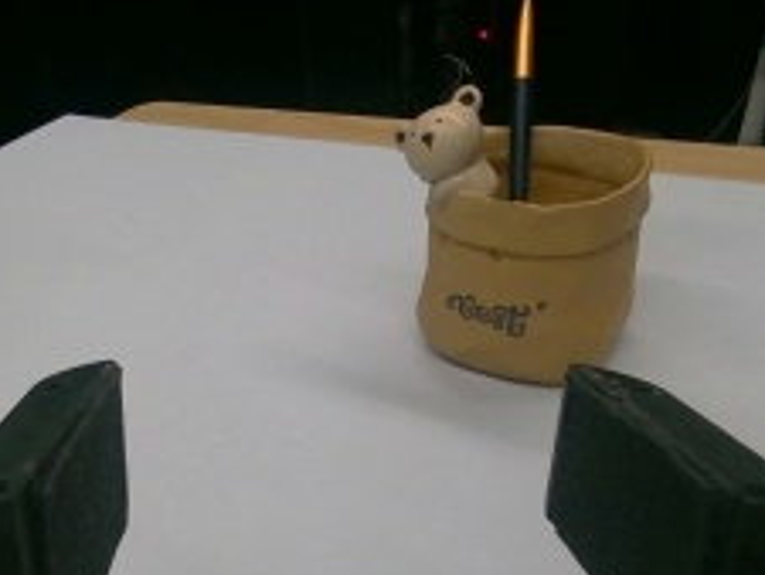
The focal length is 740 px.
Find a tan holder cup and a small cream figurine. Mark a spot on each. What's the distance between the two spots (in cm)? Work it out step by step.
Tan holder cup: at (525, 304), depth ~ 26.5 cm
Small cream figurine: at (440, 141), depth ~ 25.2 cm
Difference across the image ~ 6.3 cm
Depth difference = 26.5 - 25.2 = 1.3 cm
Distance = sqrt(difference across the image**2 + depth difference**2) = sqrt(6.3**2 + 1.3**2) = 6.4 cm
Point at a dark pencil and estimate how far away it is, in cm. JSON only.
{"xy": [518, 165], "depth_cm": 28.0}
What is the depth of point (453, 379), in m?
0.302
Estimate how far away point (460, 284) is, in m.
0.278
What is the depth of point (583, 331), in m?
0.268
